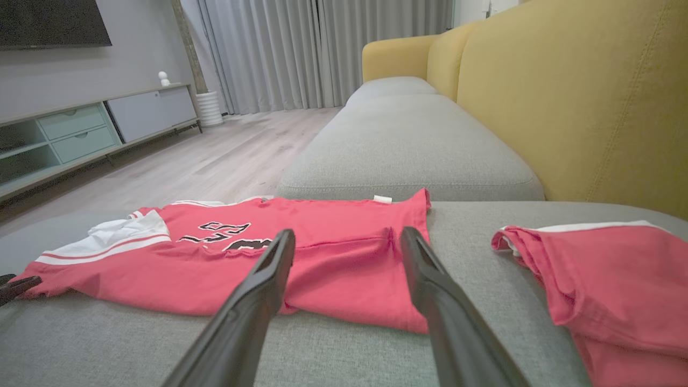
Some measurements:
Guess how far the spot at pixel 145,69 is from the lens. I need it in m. approx. 2.57m
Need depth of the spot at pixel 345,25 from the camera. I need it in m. approx. 3.21m
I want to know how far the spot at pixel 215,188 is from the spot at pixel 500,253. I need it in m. approx. 1.50m
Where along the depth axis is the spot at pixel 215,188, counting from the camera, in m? approx. 1.47m
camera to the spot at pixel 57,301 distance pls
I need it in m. approx. 0.24m
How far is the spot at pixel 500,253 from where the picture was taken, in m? approx. 0.24m
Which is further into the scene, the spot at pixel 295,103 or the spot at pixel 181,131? the spot at pixel 295,103
